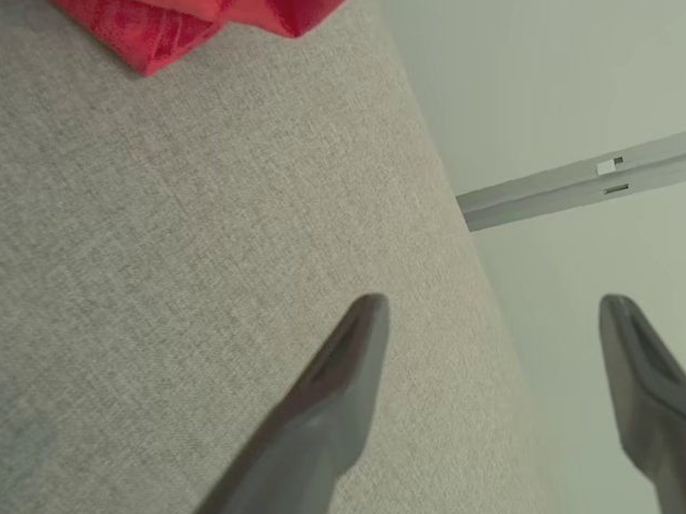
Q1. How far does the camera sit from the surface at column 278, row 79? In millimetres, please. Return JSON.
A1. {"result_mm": 249}

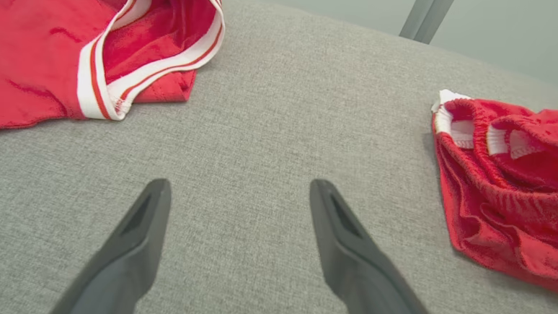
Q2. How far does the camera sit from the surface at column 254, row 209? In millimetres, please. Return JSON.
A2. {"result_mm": 189}

